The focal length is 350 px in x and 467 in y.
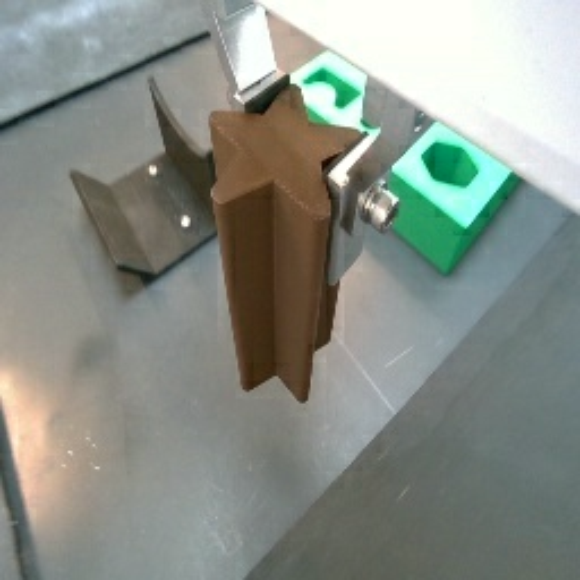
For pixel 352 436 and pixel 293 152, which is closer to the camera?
pixel 293 152

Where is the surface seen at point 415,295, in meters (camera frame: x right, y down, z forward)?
(0.120, 0.004, 0.321)

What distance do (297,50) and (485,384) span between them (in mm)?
442

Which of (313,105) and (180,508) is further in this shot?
(313,105)

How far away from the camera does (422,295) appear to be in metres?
0.32

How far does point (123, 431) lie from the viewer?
0.885 feet

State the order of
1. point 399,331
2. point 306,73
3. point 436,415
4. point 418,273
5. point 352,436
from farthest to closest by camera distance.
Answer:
point 306,73 > point 418,273 > point 399,331 > point 352,436 > point 436,415

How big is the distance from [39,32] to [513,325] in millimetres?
598

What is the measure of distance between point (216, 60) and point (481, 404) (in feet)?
1.57

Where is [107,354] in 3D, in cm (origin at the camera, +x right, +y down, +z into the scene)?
(-15.0, 4.2, 30.0)

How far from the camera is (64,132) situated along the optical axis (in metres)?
0.44

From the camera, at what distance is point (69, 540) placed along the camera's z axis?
0.776 feet

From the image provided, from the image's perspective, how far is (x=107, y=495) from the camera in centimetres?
24.9

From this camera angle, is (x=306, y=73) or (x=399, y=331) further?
(x=306, y=73)

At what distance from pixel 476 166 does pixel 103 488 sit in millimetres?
371

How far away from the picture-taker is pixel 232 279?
0.388 feet

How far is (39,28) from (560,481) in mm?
627

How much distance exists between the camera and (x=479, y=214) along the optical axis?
0.30 m

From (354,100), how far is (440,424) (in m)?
0.26

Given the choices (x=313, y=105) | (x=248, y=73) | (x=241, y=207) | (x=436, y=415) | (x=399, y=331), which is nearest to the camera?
(x=241, y=207)

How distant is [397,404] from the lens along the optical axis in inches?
10.85

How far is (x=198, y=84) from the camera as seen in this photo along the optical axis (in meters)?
0.49

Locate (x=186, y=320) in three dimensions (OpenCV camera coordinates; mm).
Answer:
(-86, 21, 314)
